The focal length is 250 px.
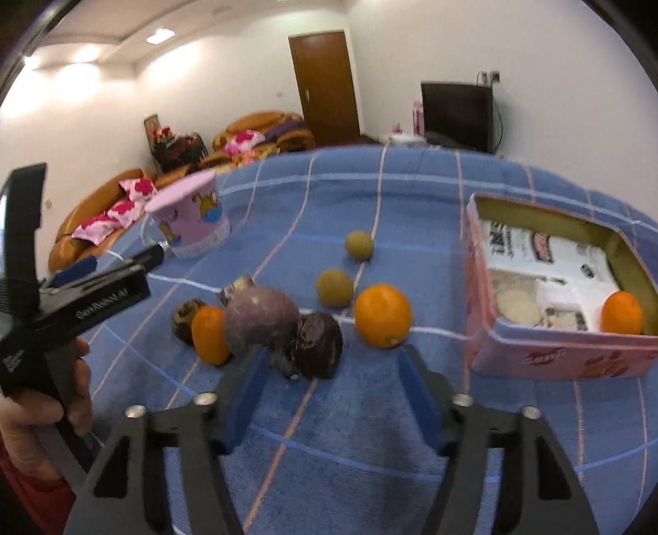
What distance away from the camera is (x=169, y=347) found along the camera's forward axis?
0.17 meters

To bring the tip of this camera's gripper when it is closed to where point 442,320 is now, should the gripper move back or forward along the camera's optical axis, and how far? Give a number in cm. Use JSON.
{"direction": "forward", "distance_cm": 3.2}

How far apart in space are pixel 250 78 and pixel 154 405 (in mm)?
4355

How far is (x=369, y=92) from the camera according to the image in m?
2.87

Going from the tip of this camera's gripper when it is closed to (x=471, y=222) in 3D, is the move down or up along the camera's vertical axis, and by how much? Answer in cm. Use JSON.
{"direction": "up", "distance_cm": 8.4}

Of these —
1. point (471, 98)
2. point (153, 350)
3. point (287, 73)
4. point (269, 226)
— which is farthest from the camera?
point (287, 73)

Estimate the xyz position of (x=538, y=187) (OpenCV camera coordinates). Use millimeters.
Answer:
(231, -107, 196)

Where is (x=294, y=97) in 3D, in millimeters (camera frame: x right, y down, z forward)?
(-584, -2912, 3153)

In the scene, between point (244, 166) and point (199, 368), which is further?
point (244, 166)

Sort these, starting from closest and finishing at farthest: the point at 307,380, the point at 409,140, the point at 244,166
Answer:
the point at 307,380 → the point at 244,166 → the point at 409,140

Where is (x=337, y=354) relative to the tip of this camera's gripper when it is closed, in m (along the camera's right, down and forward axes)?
(0.002, 0.003, 0.009)

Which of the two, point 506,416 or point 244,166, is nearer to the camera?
point 506,416

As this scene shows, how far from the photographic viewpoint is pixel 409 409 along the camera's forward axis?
0.12m

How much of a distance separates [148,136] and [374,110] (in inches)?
145.72

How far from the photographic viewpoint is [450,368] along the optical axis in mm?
135

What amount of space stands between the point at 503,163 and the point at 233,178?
15.31 inches

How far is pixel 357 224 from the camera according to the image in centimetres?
25.9

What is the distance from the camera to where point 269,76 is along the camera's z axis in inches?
112.06

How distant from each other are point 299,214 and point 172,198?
5.90 inches

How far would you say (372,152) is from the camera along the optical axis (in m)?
0.28

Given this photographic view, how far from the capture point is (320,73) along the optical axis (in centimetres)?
296.0

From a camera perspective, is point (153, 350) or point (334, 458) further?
point (153, 350)

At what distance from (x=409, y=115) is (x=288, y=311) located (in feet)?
9.14

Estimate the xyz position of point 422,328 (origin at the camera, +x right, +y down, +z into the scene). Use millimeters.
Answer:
(60, 30, 159)

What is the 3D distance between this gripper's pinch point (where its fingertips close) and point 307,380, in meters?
0.03

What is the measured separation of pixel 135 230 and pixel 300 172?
29.6cm

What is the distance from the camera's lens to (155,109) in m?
2.67
